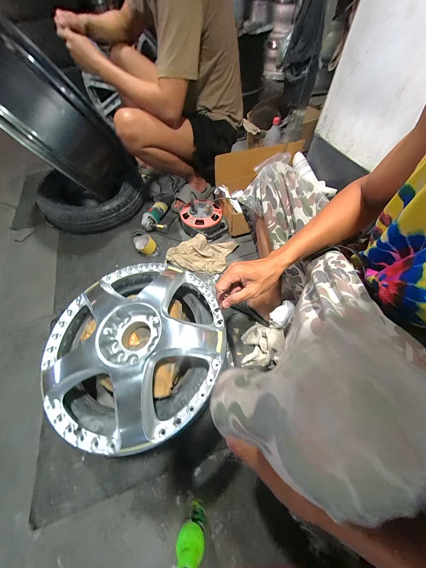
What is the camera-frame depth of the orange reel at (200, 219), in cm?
91.3
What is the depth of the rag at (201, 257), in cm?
85.3
